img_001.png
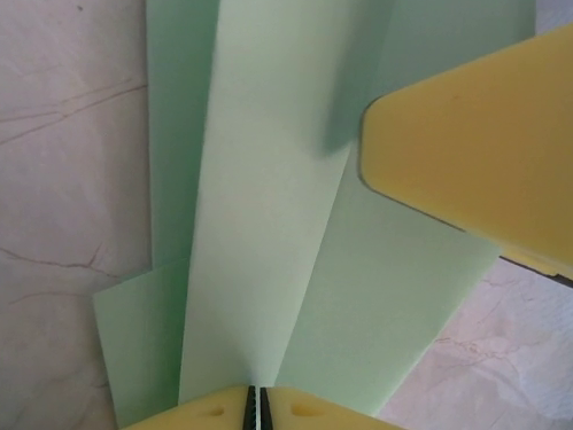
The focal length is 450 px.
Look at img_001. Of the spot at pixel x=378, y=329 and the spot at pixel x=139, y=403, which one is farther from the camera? The spot at pixel x=378, y=329.
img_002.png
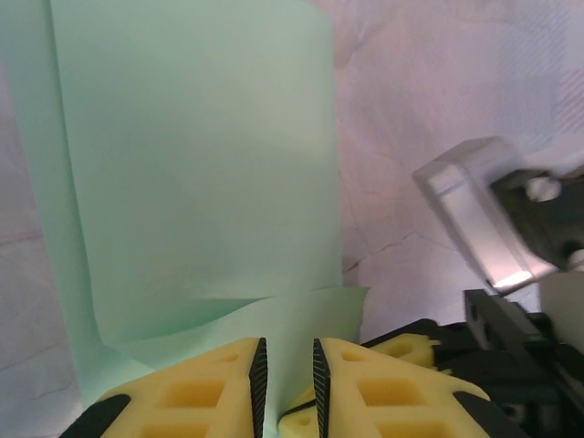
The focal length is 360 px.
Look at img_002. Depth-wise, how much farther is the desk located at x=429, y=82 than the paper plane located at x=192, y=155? ~7.1 centimeters.
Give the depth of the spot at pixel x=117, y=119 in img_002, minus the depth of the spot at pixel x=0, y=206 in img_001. 2.5 centimeters.
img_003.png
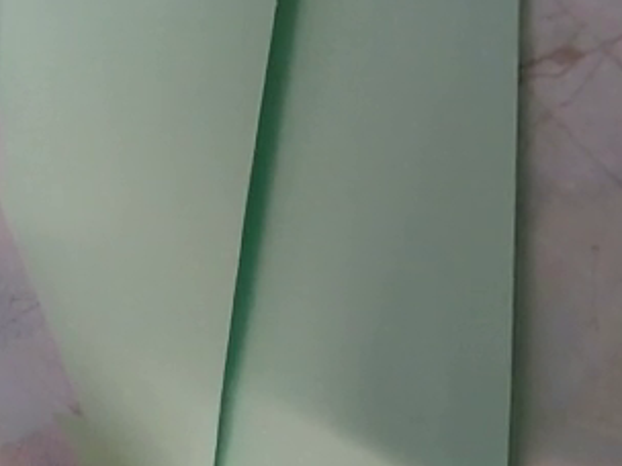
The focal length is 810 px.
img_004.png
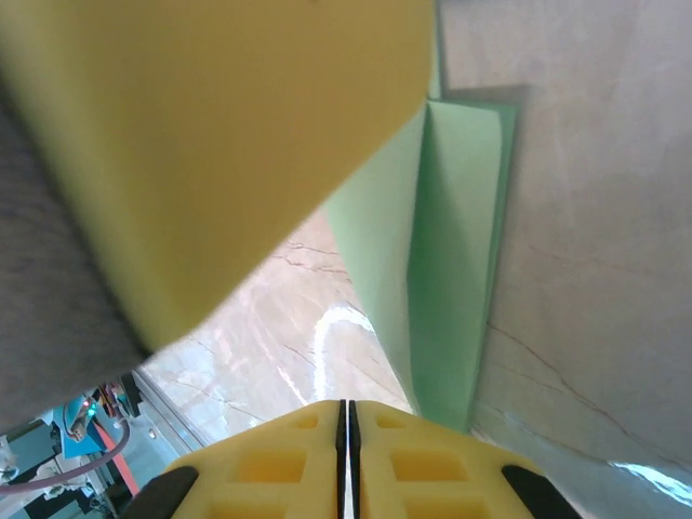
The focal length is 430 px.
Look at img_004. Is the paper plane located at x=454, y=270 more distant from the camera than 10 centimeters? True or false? False.
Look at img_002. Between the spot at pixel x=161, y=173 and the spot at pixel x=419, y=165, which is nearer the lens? The spot at pixel x=161, y=173.
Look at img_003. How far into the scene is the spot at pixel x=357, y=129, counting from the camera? ~8.4 centimeters.
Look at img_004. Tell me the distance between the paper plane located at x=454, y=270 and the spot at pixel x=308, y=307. ~5.4 centimeters.
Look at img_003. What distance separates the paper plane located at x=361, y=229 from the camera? ~8.9 centimeters.
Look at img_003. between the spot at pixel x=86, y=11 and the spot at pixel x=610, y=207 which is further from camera The spot at pixel x=86, y=11.
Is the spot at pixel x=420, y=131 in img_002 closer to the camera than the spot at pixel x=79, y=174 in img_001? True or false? False.
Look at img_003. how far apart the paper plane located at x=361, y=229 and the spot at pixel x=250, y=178 ~1.8 centimeters.
